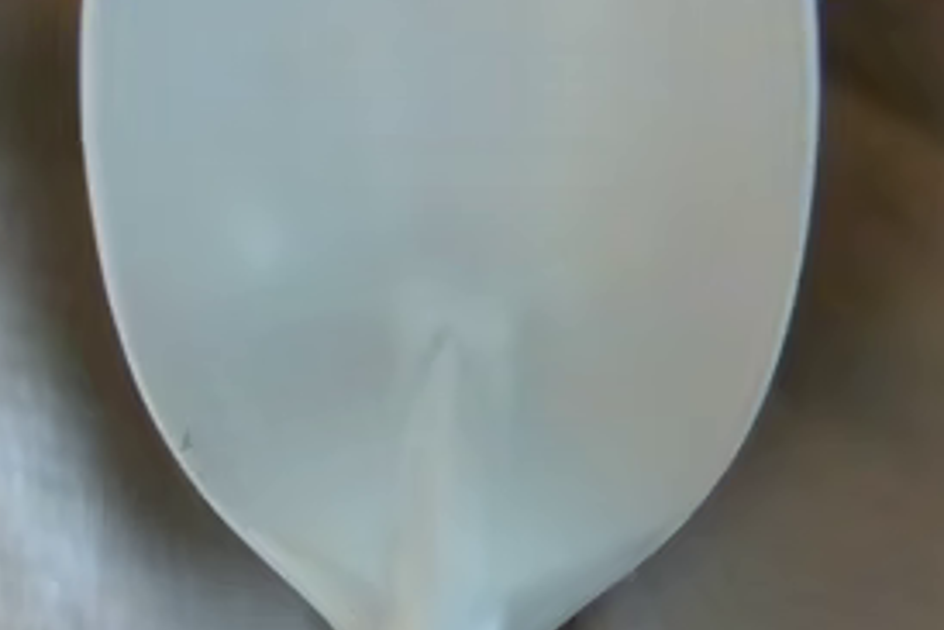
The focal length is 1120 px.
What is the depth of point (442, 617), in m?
0.091
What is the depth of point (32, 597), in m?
0.095
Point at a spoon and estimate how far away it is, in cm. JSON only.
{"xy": [456, 80], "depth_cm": 6.9}
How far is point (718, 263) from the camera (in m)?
0.075
